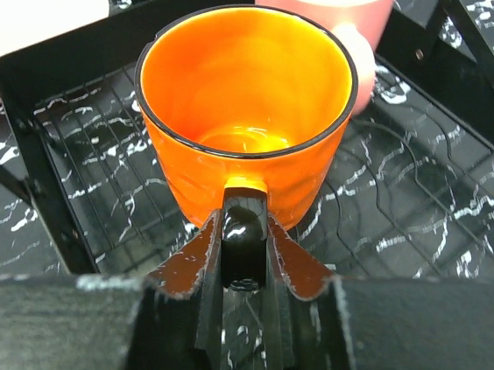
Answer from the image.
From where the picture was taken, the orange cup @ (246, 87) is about 7 inches away.
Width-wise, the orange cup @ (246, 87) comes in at 3 inches.
